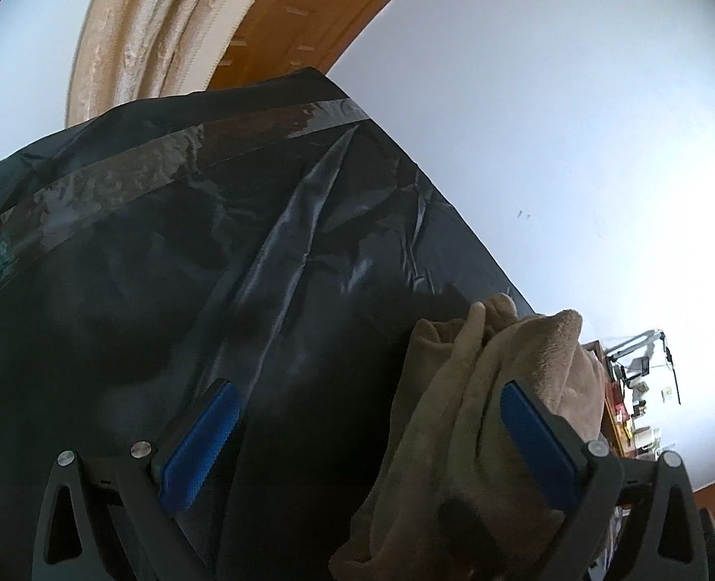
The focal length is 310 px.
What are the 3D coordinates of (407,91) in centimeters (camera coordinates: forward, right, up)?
(131.3, 23.9, 99.9)

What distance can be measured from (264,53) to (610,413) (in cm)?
238.9

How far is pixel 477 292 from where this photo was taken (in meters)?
0.321

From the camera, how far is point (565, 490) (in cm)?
6.0

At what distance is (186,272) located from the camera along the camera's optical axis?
5.76 inches

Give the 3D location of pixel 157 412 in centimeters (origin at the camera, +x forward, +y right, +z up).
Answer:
(10.6, -8.7, -5.2)

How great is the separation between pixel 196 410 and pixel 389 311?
0.161 metres

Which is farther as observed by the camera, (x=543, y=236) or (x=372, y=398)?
(x=543, y=236)

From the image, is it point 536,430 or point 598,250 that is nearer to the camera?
point 536,430

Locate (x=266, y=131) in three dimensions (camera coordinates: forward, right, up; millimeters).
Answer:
(240, -81, 139)

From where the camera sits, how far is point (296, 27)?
870mm

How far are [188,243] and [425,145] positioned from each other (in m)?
1.532

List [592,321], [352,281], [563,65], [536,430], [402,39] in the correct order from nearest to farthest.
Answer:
[536,430] → [352,281] → [563,65] → [402,39] → [592,321]

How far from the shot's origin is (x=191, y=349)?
131 mm

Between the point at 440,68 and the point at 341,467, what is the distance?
5.253 ft

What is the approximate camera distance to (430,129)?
137.9 cm

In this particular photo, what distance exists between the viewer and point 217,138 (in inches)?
8.03

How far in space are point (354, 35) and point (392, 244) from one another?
5.092ft

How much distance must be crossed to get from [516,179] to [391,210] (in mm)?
1361

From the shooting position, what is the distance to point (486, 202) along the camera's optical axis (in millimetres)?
1461

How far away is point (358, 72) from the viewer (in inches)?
53.02

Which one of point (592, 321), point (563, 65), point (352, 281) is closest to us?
point (352, 281)

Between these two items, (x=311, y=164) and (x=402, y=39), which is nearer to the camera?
(x=311, y=164)
